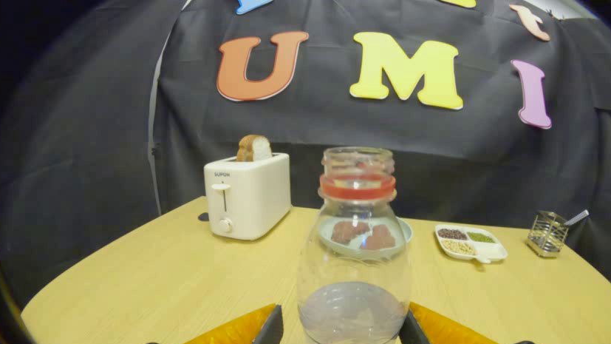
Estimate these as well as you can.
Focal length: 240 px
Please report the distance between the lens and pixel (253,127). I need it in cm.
79.6 centimetres.
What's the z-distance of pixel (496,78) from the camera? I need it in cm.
60.1 centimetres.
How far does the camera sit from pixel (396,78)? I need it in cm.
69.1 centimetres.
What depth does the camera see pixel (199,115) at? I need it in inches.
32.4 inches.
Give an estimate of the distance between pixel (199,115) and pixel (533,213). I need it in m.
1.313 metres.
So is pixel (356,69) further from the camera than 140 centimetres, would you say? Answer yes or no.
No.
